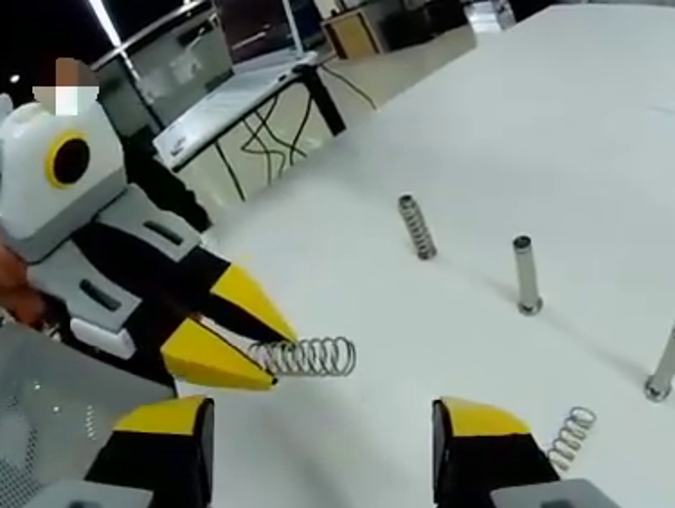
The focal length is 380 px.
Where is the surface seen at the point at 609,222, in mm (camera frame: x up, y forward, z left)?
(22, 241, -212)

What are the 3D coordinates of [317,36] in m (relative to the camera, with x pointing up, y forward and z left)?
(3.199, 4.973, 0.258)

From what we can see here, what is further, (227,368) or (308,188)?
(308,188)

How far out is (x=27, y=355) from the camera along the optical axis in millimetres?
225

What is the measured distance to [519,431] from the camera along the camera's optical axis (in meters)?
0.078

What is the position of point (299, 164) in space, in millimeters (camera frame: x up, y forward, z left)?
(145, 604, 61)

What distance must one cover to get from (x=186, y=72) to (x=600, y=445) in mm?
6005

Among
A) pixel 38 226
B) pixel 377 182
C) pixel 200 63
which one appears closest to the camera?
pixel 38 226

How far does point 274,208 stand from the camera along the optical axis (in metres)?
0.522

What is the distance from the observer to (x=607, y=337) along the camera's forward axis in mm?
183

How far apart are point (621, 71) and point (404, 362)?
1.694 feet

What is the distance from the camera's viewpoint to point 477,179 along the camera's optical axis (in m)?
0.360

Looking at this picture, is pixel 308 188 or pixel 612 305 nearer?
pixel 612 305

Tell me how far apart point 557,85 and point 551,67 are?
0.275ft

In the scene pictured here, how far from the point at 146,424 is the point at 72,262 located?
0.374 feet

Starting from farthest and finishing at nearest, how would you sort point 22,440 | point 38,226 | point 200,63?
point 200,63 > point 22,440 > point 38,226

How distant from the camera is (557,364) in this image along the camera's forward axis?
19.1 centimetres

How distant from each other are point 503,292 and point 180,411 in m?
0.222

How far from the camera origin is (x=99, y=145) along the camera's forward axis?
0.153 metres

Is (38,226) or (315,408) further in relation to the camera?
(315,408)

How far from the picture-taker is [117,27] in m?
4.026

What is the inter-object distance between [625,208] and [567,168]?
81 mm

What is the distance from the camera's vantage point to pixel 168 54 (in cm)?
472.2
